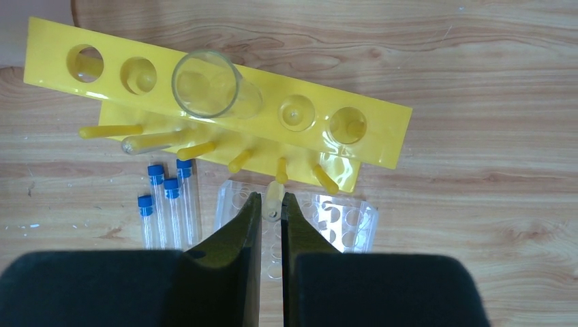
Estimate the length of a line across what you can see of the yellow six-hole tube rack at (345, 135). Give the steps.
Actual size ~ 22.6 cm
Edges: (24, 69), (398, 156)
Apparent size = sqrt((398 - 24)**2 + (156 - 69)**2) = 384 px
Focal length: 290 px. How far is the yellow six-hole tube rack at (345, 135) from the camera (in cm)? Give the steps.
Depth = focal length * actual size / apparent size = 290 * 22.6 / 384 = 17.1 cm
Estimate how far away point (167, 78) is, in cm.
17.1
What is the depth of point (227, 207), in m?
0.261
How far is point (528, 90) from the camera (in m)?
0.260
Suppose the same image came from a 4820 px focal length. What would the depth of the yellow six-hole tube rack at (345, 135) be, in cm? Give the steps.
Depth = focal length * actual size / apparent size = 4820 * 22.6 / 384 = 283.7 cm
